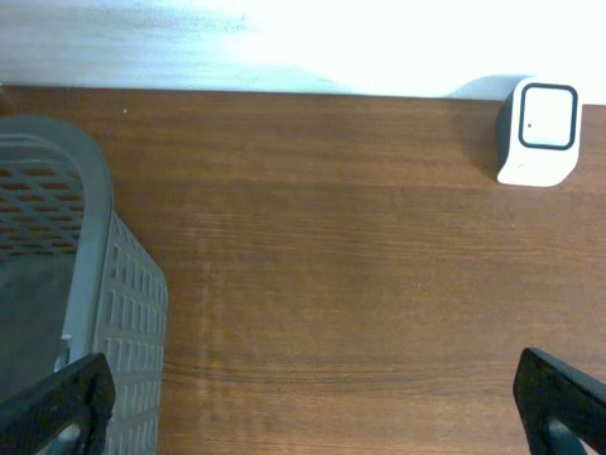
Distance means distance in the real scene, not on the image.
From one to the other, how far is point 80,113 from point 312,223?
402mm

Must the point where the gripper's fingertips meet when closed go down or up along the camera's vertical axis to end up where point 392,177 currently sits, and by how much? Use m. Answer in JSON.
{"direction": "up", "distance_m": 0.106}

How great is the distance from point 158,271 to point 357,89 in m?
0.388

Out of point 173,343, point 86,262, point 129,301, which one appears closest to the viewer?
point 86,262

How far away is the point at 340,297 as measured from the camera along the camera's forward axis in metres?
0.535

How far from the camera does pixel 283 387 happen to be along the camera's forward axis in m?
0.502

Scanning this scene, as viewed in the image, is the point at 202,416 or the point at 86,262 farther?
the point at 202,416

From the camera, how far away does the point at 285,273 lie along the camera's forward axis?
21.58 inches

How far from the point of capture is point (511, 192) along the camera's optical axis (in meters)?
0.573

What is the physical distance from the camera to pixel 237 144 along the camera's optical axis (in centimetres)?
61.3

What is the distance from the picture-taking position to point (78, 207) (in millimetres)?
397

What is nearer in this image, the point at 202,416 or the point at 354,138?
the point at 202,416

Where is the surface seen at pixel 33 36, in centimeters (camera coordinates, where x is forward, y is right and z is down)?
(56.2, -36.4, -25.8)

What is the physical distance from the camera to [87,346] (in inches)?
9.73

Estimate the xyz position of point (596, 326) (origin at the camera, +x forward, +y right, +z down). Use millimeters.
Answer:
(510, 379, 128)

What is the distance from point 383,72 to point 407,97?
68mm

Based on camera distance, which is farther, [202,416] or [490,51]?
[490,51]

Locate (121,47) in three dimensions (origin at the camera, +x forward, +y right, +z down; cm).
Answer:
(57.1, -24.9, -24.8)

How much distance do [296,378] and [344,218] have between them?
0.721 ft

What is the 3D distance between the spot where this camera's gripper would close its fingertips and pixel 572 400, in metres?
0.052

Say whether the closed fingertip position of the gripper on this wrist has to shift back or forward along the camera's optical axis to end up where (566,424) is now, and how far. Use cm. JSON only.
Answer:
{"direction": "back", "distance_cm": 2.3}

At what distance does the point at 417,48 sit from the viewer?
53.5cm

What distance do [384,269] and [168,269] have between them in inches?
11.38

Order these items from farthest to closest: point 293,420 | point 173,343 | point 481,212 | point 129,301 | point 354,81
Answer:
point 354,81
point 481,212
point 173,343
point 293,420
point 129,301

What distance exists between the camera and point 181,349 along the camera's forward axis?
521mm

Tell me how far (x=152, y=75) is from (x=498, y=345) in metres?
0.616

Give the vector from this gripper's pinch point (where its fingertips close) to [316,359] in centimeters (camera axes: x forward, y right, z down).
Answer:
(41.6, 1.4, 13.1)
